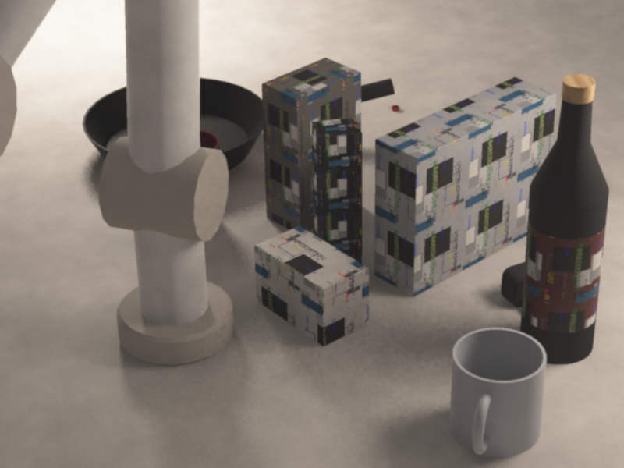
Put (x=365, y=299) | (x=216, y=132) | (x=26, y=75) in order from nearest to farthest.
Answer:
1. (x=365, y=299)
2. (x=216, y=132)
3. (x=26, y=75)

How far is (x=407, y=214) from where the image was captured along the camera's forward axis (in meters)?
1.539

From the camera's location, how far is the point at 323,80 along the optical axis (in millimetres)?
1646

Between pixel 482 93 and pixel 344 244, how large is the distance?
23.3 cm

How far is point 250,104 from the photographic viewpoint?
1.923 meters

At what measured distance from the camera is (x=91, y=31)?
2224 mm

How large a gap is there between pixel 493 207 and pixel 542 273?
0.206m

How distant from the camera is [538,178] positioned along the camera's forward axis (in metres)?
1.400

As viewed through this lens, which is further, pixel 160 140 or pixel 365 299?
pixel 365 299

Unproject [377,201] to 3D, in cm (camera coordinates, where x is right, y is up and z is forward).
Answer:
(7.1, 3.5, 157.1)

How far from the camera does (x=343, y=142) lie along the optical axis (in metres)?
1.519

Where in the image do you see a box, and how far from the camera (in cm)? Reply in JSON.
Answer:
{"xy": [312, 285], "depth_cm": 148.3}

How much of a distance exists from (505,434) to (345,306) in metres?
0.246

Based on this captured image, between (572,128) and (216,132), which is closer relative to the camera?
(572,128)

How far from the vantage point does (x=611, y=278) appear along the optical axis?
5.282 ft

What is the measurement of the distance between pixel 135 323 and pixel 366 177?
0.443 metres

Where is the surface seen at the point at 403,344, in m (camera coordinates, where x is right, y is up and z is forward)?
(0.096, -0.115, 1.510)

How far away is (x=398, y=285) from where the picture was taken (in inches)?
62.86
